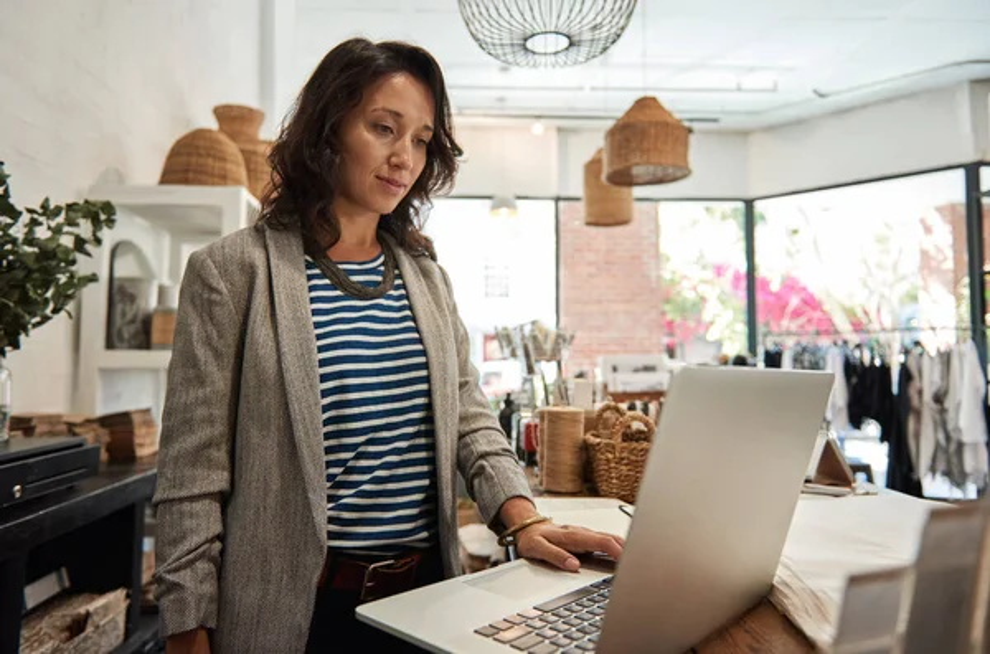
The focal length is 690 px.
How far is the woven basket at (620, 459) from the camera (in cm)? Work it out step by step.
Opposite edges: (626, 409), (600, 496)
True span ~ 19.9 cm
Span in pixels = sqrt((626 - 600)**2 + (496 - 409)**2) = 91 px
Distance = focal length * true span / span in pixels = 690 * 19.9 / 91 = 150.9 cm
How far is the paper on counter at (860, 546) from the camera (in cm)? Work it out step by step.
Opposite edges: (941, 502), (807, 638)
True span ~ 26.5 cm
Span in pixels = sqrt((941 - 807)**2 + (638 - 502)**2) = 191 px
Distance = focal length * true span / span in pixels = 690 * 26.5 / 191 = 95.7 cm
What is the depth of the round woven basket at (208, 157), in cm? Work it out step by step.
Opposite edges: (158, 180), (247, 182)
True span ~ 28.5 cm
Span in pixels = sqrt((247 - 158)**2 + (182 - 180)**2) = 89 px
Distance = focal length * true span / span in pixels = 690 * 28.5 / 89 = 221.0 cm
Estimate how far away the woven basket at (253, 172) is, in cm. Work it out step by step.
Opposite edges: (250, 140), (262, 199)
True span ~ 22.9 cm
Span in pixels = sqrt((262 - 250)**2 + (199 - 140)**2) = 60 px
Distance = focal length * true span / span in pixels = 690 * 22.9 / 60 = 263.3 cm
